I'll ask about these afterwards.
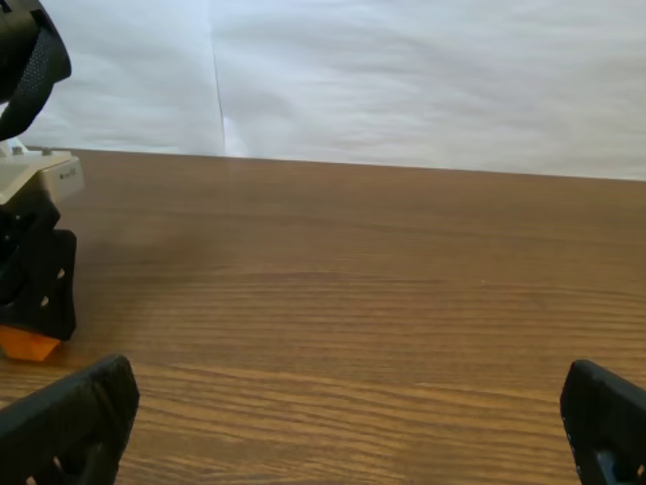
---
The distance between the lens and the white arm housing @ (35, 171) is 29 cm.
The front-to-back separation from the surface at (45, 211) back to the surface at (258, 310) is 10 cm.
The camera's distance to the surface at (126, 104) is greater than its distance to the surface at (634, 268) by 21 cm.
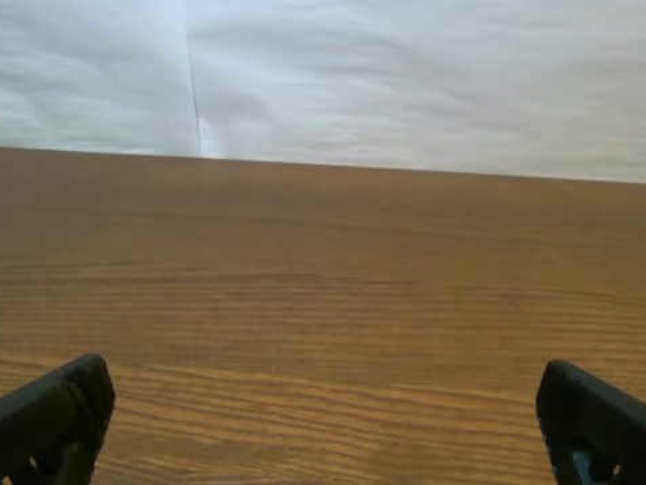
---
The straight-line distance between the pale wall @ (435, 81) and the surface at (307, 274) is 32 cm.
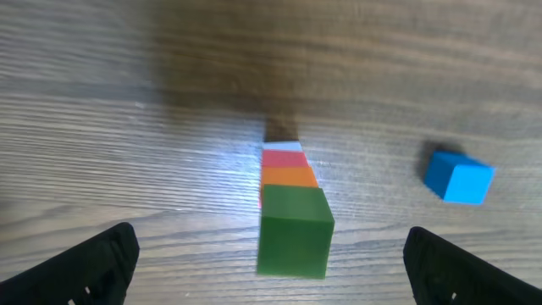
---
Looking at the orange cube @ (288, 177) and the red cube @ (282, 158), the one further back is the red cube.
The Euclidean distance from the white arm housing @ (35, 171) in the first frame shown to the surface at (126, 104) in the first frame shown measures 39 cm.
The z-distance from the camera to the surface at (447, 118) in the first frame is 58 cm.
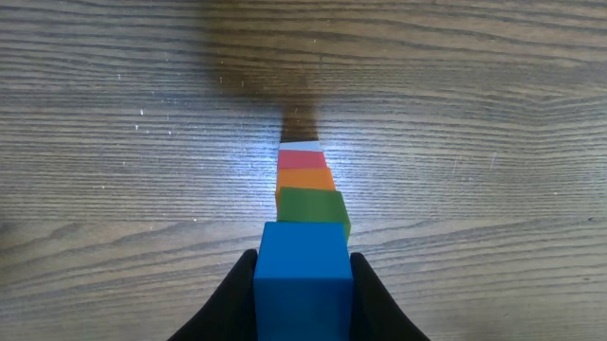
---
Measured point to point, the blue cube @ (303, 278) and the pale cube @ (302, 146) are 13 cm apart.
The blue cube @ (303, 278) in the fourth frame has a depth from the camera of 8 cm.
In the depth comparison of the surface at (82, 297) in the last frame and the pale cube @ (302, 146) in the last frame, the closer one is the pale cube @ (302, 146) in the last frame.
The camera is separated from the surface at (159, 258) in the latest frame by 24 cm.
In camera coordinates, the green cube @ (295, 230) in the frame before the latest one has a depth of 10 cm.
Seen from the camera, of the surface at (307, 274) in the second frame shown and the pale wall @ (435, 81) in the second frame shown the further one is the pale wall @ (435, 81) in the second frame shown.
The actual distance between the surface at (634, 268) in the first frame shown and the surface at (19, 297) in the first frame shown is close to 51 cm.
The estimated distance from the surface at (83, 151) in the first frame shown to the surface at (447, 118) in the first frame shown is 53 cm.
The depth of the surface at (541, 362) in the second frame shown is 33 cm.
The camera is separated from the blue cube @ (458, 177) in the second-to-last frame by 18 cm.
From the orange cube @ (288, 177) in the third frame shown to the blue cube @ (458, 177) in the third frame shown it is 12 cm.
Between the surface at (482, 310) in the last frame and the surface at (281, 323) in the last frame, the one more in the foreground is the surface at (281, 323) in the last frame.
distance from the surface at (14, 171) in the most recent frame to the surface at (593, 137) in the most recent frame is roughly 39 cm
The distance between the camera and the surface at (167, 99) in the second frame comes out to 61 cm.
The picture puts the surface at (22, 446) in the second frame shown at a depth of 7 cm.
